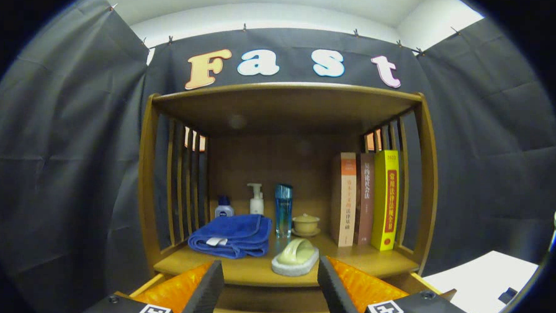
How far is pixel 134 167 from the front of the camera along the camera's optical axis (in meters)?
0.936

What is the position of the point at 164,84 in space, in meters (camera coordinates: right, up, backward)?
(-0.711, 0.564, -1.092)

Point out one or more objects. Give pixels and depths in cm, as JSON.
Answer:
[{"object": "wooden cabinet", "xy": [426, 168], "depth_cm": 33.0}, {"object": "white pump bottle", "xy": [255, 199], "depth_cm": 65.2}, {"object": "tall blue bottle", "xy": [283, 208], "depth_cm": 62.2}, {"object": "countertop", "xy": [361, 258], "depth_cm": 38.2}, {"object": "small lidded cup", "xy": [306, 223], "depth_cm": 58.1}, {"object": "folded blue towel", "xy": [232, 236], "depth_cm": 43.1}]

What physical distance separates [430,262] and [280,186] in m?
1.203

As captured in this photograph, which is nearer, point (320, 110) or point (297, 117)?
point (320, 110)

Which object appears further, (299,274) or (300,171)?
(300,171)

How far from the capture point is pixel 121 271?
66.2cm

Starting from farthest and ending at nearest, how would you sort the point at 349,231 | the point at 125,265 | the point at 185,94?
1. the point at 125,265
2. the point at 349,231
3. the point at 185,94

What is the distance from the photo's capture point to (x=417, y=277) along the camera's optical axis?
263 millimetres

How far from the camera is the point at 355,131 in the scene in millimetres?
663

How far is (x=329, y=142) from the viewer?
2.360ft

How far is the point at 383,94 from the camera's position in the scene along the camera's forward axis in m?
0.368

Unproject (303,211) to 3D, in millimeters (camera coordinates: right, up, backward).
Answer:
(89, -217, -678)

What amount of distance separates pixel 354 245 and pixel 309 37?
56.34 inches

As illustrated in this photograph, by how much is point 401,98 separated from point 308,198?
0.479 metres

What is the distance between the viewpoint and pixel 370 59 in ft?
3.823

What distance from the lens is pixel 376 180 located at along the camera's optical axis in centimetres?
49.9

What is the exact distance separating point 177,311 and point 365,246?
53.0 cm
